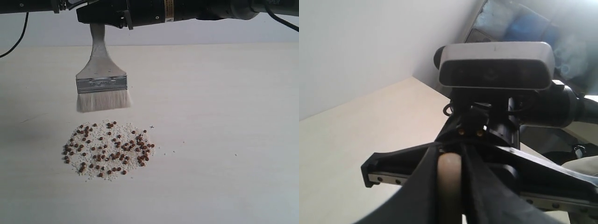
Question: By how much does the camera's distance to the point at (371, 69) exceed its distance to the cream handle at (450, 186)? Tell me briefly.
Answer: It's 55.8 cm farther away.

Question: Which one is closer to the lens, the point at (486, 20) or the point at (344, 93), in this image? Tell me briefly.
Answer: The point at (344, 93) is nearer the lens.

Question: How far off is the cream handle at (450, 186) from the point at (371, 69)? Tell me briefly.
Answer: Close to 60.9 cm.

